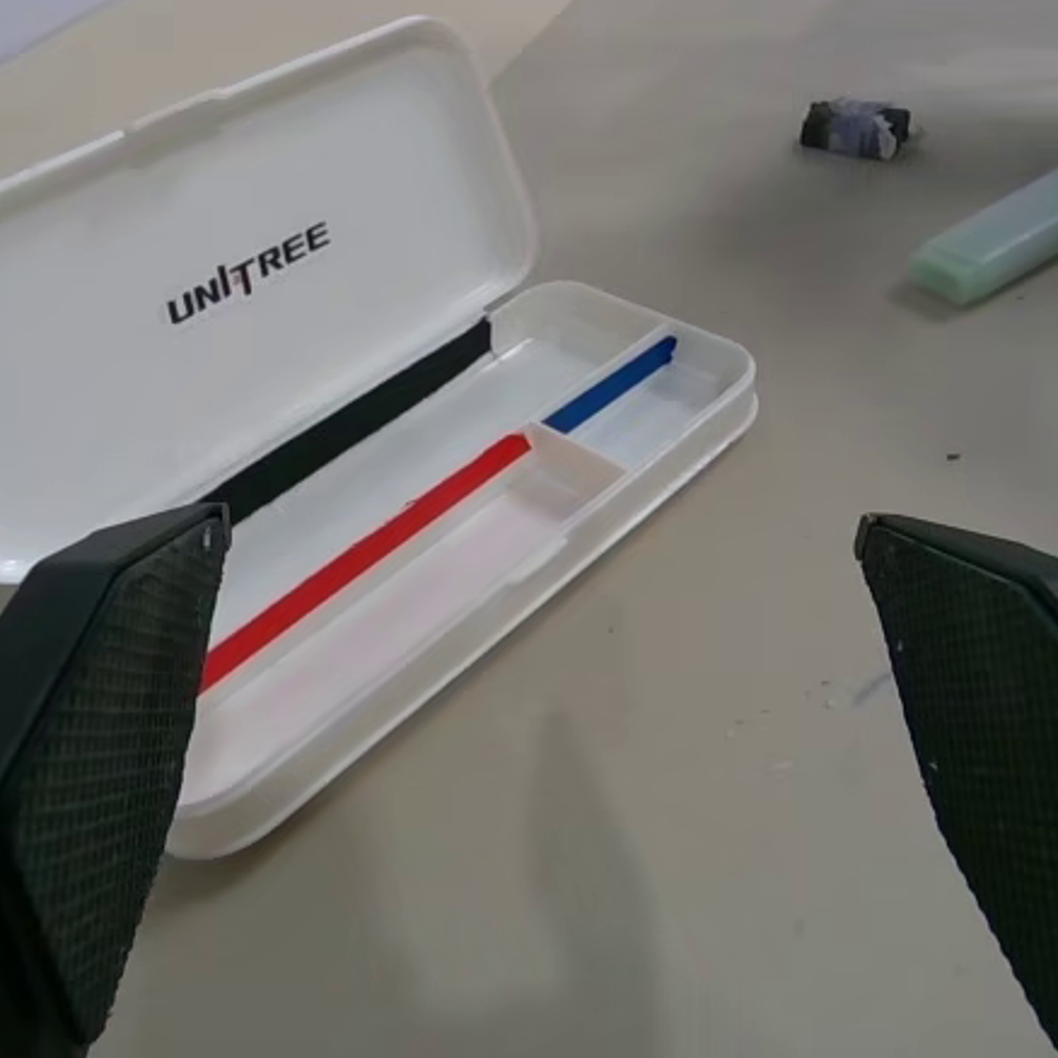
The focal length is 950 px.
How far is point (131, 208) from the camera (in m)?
0.223
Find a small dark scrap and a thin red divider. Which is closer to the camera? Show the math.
Small dark scrap: at (865, 129), depth ≈ 37.1 cm
Thin red divider: at (508, 452), depth ≈ 26.2 cm
Depths: 26.2 < 37.1
Closer: thin red divider
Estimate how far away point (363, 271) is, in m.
0.274
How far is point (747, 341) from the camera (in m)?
0.293
